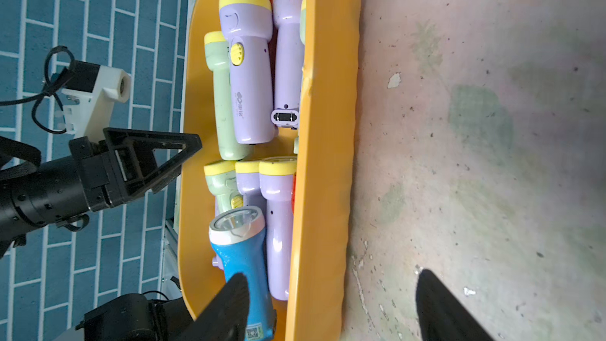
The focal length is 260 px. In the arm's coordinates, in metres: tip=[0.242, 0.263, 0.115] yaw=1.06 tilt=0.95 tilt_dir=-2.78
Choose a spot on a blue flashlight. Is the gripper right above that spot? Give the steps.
Blue flashlight: pixel (243, 262)
Where the gripper would land: (447, 230)
Gap right in the picture ≈ -0.140 m
Gap up in the picture ≈ -0.040 m
Picture right, in the arm's axes = (cos(yaw), sin(yaw)) = (cos(1.06), sin(1.06)) = (0.489, 0.872)
Picture up, in the arm's axes = (-sin(yaw), cos(yaw)) = (-0.872, 0.489)
Move = gap right * picture right + gap up * picture up = -0.140 * (0.489, 0.872) + (-0.040) * (-0.872, 0.489) = (-0.034, -0.142) m
Goal = tip + move = (0.242, 0.263) + (-0.034, -0.142) = (0.208, 0.121) m
Length of the move = sqrt((-0.034)^2 + (-0.142)^2) = 0.146 m
Lined up (within 0.02 m)? 0.146 >= 0.02, so no
